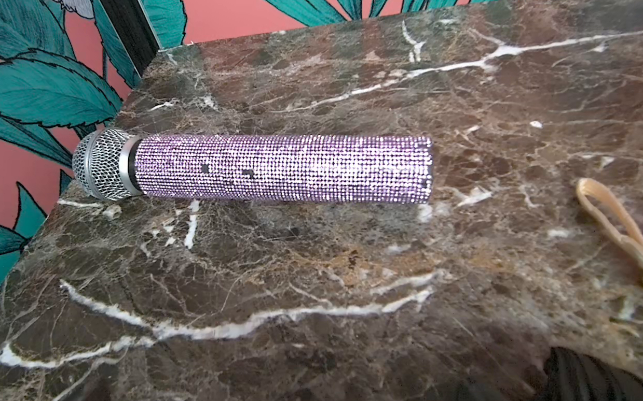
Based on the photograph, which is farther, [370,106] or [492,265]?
[370,106]

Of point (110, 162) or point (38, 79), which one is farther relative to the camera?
point (38, 79)

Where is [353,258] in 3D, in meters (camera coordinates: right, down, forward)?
(0.016, 0.029, 0.194)

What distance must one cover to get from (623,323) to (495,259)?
49mm

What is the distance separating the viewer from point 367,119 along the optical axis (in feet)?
0.88

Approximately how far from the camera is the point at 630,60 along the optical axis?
26.7 cm

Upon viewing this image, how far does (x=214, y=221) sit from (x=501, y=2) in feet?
1.06

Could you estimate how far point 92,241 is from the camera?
224 mm

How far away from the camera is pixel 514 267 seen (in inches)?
7.16

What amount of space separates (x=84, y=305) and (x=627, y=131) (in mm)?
332

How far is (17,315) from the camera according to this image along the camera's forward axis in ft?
0.64

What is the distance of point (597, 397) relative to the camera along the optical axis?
4.88 inches

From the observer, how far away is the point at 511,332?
0.536 ft

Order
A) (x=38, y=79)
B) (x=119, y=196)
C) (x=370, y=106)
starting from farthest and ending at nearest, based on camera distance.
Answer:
(x=38, y=79) → (x=370, y=106) → (x=119, y=196)

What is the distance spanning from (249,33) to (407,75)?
0.23 m

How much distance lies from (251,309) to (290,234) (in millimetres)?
48

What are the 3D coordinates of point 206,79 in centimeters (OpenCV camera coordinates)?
(-11.7, -11.5, 33.9)

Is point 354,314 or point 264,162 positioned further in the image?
point 264,162

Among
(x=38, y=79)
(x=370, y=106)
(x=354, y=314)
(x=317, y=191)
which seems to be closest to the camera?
(x=354, y=314)

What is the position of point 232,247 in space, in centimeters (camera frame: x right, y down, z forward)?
(-5.5, 2.7, 20.7)

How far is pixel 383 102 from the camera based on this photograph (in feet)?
0.90

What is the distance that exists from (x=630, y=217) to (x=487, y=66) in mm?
153

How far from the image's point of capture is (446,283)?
7.09 inches
